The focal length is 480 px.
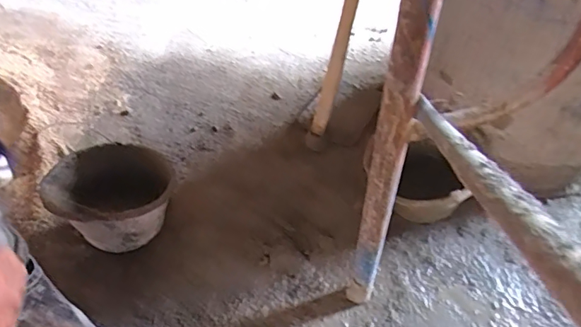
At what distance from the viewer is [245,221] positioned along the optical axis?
1132 millimetres

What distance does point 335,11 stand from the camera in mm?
1695

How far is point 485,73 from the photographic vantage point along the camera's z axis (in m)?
0.995

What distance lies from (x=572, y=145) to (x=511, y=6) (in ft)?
1.214

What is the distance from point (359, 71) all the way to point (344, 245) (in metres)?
0.602

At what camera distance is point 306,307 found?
99.2 cm

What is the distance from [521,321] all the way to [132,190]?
854 mm

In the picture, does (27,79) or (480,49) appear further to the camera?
(27,79)

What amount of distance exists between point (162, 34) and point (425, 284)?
1162 mm

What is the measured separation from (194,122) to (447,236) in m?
0.722

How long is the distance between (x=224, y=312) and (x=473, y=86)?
0.708 metres

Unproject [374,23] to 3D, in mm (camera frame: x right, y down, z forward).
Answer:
(331, -552, 1916)

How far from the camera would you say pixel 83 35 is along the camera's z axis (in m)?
1.571

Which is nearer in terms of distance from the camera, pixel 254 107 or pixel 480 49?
pixel 480 49

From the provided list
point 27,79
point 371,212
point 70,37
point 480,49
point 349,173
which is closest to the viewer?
point 371,212

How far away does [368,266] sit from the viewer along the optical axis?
0.886 m

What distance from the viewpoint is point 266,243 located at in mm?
1087

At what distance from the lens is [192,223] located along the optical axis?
1136 mm

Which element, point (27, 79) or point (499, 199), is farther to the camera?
point (27, 79)

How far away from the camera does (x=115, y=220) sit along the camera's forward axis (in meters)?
0.960

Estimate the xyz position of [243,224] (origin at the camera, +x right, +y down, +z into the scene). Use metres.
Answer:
(-0.109, 0.142, 1.127)

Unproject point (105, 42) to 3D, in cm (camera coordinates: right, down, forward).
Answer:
(-59.0, -38.5, 154.8)

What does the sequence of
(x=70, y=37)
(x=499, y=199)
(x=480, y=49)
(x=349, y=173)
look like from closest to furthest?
(x=499, y=199) < (x=480, y=49) < (x=349, y=173) < (x=70, y=37)
